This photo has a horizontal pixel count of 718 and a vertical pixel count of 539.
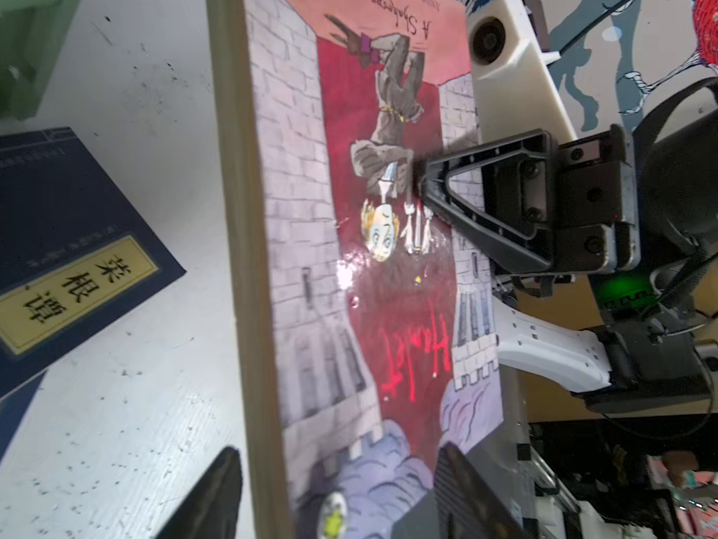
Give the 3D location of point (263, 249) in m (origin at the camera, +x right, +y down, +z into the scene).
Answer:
(-0.025, -0.005, 0.092)

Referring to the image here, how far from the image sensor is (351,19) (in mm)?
125

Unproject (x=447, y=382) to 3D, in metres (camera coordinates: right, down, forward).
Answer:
(0.037, 0.044, 0.153)

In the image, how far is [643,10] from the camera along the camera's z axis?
1.380ft

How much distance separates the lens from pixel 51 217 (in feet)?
0.690

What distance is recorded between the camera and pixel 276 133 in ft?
0.317

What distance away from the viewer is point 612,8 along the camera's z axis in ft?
1.368

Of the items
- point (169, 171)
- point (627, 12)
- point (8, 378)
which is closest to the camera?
point (8, 378)

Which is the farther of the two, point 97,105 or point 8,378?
point 97,105

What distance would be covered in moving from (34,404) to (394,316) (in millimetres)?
218

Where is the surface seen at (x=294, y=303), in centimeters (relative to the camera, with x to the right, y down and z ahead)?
(-1.8, 0.9, 9.8)

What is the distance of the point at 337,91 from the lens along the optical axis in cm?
11.8

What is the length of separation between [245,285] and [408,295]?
6.7cm

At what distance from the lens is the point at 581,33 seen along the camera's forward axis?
437mm

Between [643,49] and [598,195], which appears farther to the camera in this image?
[643,49]

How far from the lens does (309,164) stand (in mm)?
107

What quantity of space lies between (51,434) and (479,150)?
0.274 metres

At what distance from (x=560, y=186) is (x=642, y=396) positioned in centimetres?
37.2

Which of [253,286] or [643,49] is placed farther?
[643,49]

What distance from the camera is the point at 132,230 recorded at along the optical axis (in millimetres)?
246

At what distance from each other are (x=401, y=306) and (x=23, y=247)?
0.723ft

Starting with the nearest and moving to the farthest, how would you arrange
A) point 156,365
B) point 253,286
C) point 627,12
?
point 253,286, point 156,365, point 627,12

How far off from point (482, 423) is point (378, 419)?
0.070 metres
